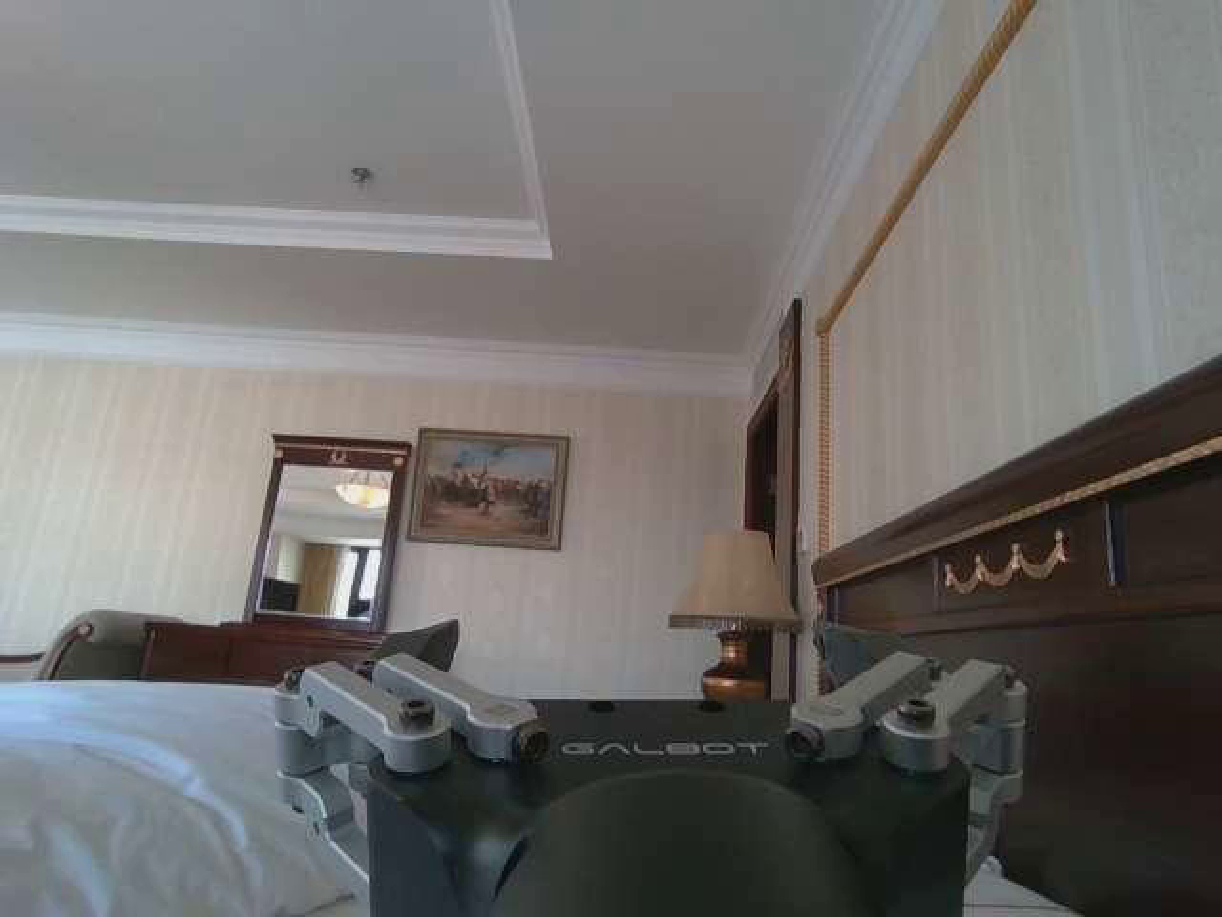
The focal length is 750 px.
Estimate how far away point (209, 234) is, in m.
3.18
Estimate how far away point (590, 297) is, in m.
3.46
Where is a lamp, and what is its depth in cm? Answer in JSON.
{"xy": [736, 602], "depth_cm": 232.9}
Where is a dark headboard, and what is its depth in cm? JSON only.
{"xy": [1072, 610], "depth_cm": 87.9}
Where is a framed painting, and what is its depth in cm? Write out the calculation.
Pixel: (485, 490)
Opposite edges: (412, 484), (562, 493)
Size in the image = sqrt((562 - 412)^2 + (493 - 484)^2) = 150 px
True size ≈ 78.7 cm
Depth = focal length * true size / size in the image = 750 * 78.7 / 150 = 393.5 cm
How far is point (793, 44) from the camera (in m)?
1.99
